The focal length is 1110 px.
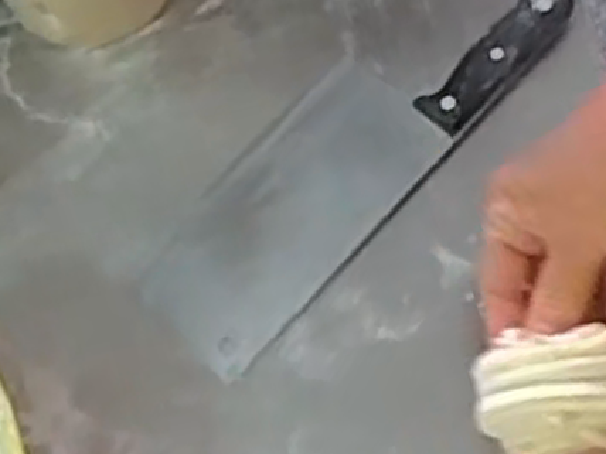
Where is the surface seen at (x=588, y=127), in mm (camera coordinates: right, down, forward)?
(117, -41, 449)

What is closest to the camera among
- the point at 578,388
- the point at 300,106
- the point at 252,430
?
the point at 578,388

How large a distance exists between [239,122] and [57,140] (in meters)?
0.101

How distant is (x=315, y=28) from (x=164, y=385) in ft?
0.718

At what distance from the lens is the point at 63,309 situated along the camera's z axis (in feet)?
1.944

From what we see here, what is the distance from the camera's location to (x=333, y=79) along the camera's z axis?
61.8 centimetres

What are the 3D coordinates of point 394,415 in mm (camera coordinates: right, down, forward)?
(46, 93, 555)

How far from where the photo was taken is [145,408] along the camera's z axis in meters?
0.569

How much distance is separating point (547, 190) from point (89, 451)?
26.2 cm

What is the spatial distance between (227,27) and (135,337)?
18.9 centimetres

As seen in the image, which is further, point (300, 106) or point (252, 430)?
point (300, 106)

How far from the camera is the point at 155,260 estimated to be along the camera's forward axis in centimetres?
59.5

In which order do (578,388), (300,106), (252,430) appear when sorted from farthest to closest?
(300,106) → (252,430) → (578,388)

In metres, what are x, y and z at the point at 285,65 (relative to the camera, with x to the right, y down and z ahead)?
(-0.010, -0.092, 0.631)

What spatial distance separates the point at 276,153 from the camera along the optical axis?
23.89 inches

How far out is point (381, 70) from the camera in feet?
2.013

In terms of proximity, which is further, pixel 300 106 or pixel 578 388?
pixel 300 106

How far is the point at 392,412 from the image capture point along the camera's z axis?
55.6 centimetres

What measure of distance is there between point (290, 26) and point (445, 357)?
0.702 ft

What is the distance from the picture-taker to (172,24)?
25.57 inches

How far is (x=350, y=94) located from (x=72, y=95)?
156 millimetres

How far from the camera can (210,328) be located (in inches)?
22.79
